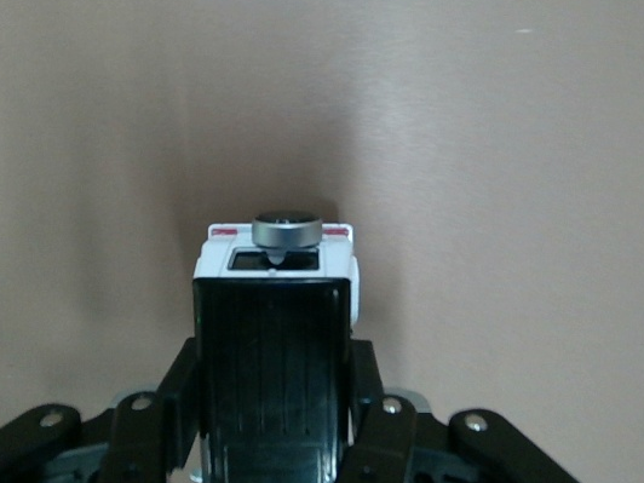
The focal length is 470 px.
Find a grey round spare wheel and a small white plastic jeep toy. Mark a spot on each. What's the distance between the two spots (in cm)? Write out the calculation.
Grey round spare wheel: pixel (287, 230), depth ≈ 13.6 cm
Small white plastic jeep toy: pixel (276, 268), depth ≈ 13.3 cm
Difference in the image plane ≈ 1.1 cm
Depth difference = 13.6 − 13.3 = 0.3 cm
Distance = √(difference in the image plane² + depth difference²) = √(1.1² + 0.3²) = 1.1 cm
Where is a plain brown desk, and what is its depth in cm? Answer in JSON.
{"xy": [504, 122], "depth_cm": 17.6}
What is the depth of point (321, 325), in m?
0.13
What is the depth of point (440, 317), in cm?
18.7
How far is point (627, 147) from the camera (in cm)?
17.9
